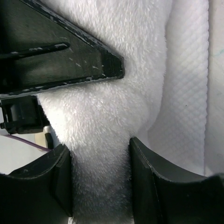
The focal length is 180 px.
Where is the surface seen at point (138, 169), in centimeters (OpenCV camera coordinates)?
(1.2, 2.6, 8.3)

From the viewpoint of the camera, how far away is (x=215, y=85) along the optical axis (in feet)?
0.401

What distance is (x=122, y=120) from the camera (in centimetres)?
12.0

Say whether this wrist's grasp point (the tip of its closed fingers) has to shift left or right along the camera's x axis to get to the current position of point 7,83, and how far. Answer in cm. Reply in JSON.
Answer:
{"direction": "left", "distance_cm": 5.7}

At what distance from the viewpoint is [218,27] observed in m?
0.115

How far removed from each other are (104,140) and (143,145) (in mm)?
25

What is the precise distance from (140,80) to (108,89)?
0.074 ft

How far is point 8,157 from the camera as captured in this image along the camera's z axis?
2.331 m

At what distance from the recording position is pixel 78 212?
11.6 cm

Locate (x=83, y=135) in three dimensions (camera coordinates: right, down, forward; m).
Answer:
(-0.018, 0.014, 0.114)

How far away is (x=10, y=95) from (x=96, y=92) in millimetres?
54

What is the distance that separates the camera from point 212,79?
0.123 m

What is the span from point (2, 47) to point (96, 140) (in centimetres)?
8.0

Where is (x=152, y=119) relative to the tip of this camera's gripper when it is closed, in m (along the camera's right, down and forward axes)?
(0.039, -0.014, -0.003)

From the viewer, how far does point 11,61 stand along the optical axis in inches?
4.24

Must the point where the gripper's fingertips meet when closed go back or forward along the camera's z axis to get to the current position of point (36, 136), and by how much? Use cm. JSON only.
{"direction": "forward", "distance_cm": 72.8}

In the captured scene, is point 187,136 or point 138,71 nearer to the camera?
point 138,71

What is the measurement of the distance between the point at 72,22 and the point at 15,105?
1.117 ft

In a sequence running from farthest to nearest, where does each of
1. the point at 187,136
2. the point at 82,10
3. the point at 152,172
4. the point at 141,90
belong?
the point at 187,136, the point at 141,90, the point at 82,10, the point at 152,172

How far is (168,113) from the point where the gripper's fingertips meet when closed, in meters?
0.061

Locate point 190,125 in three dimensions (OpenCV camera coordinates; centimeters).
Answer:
(6.0, 1.0, 14.3)

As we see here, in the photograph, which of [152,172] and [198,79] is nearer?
[152,172]

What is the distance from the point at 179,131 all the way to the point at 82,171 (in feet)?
0.286

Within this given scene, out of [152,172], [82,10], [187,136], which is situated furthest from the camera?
[187,136]

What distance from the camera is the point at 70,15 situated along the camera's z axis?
0.105 meters

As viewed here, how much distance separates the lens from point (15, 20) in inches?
3.98

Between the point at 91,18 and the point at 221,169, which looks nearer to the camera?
the point at 91,18
